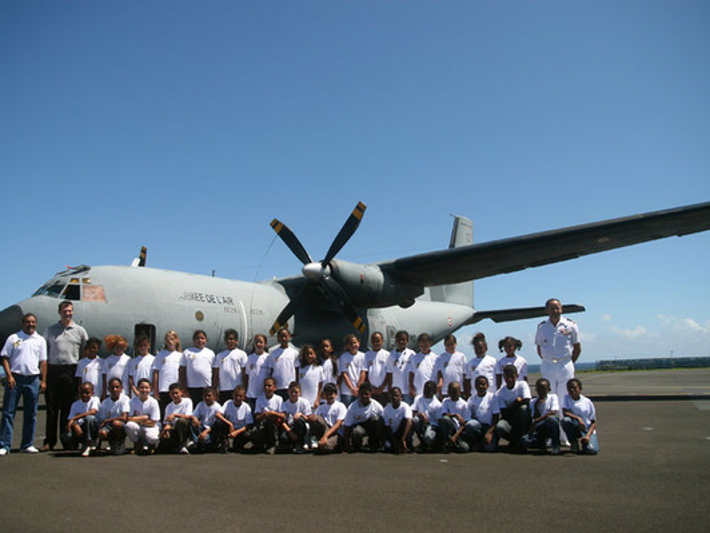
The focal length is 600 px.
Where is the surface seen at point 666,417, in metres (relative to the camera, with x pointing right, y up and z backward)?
(5.99, -2.90, -11.57)

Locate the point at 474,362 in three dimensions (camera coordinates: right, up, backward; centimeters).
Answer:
(185, -149, -926)

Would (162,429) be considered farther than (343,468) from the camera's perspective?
Yes

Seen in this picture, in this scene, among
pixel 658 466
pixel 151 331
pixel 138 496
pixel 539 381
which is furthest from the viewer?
pixel 151 331

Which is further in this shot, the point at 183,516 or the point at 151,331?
the point at 151,331

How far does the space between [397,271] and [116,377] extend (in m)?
9.52

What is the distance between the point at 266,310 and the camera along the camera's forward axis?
55.3ft

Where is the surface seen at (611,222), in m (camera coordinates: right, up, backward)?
(6.26, 1.07, -14.65)

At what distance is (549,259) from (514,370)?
31.1 ft

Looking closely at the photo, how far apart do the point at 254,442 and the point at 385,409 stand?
1872mm

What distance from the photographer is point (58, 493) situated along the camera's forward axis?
16.6 ft

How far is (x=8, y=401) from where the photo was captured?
7849 mm

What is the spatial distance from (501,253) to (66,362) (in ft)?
37.3

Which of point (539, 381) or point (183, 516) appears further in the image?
point (539, 381)

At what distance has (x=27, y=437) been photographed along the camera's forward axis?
26.0ft

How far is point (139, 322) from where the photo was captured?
1330 cm

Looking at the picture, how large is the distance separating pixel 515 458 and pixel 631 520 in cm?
311

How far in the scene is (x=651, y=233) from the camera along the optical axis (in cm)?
1557

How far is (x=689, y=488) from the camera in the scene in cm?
515

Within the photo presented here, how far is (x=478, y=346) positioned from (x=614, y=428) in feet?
9.63

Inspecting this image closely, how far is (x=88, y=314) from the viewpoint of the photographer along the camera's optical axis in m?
12.6

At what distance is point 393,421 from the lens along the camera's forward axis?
811 cm

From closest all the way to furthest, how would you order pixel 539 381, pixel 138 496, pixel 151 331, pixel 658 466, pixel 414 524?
1. pixel 414 524
2. pixel 138 496
3. pixel 658 466
4. pixel 539 381
5. pixel 151 331
